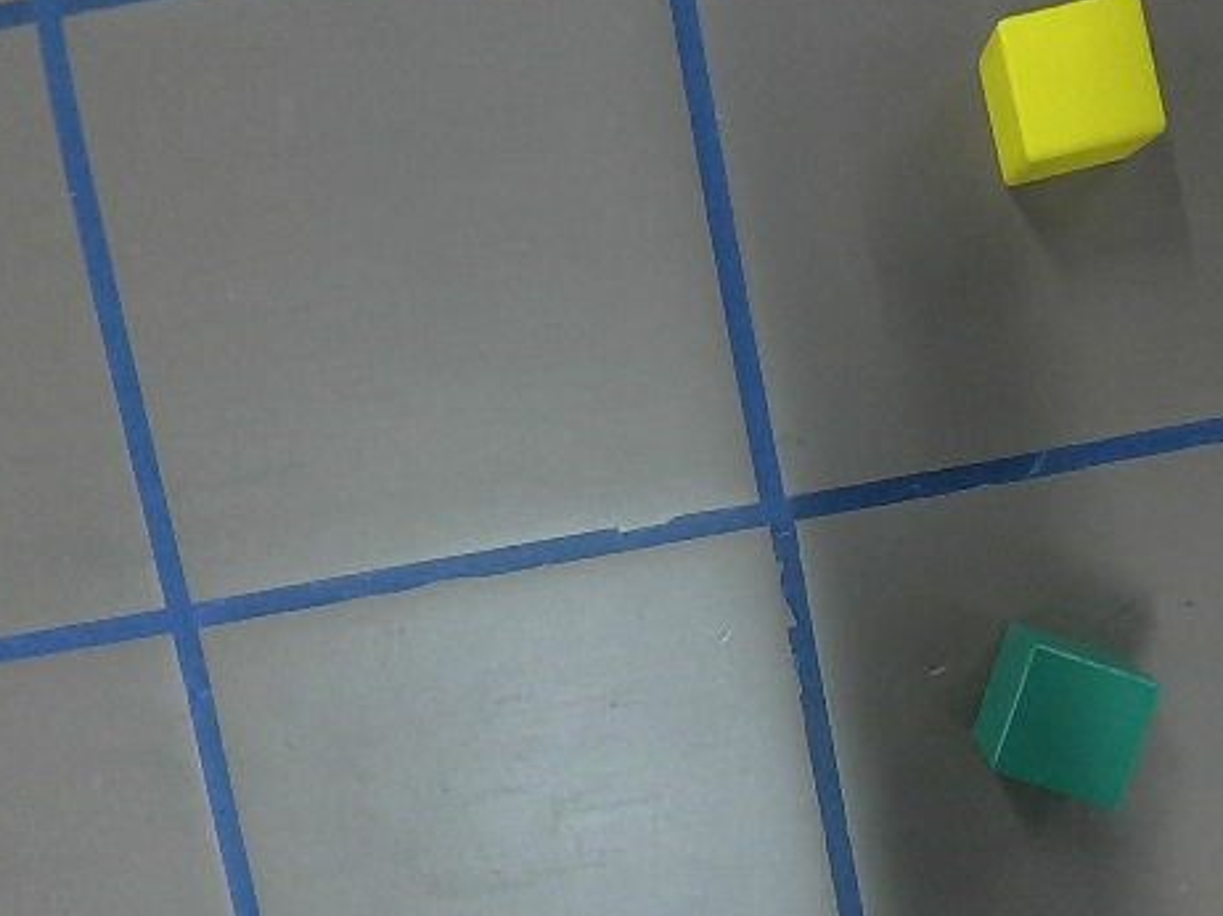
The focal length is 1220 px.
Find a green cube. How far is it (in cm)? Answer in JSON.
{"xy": [1068, 713], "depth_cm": 43.7}
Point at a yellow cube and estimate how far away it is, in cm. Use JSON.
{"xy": [1068, 70], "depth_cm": 42.0}
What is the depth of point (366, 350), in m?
0.475
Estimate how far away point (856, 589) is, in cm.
48.4
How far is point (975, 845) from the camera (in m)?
0.494
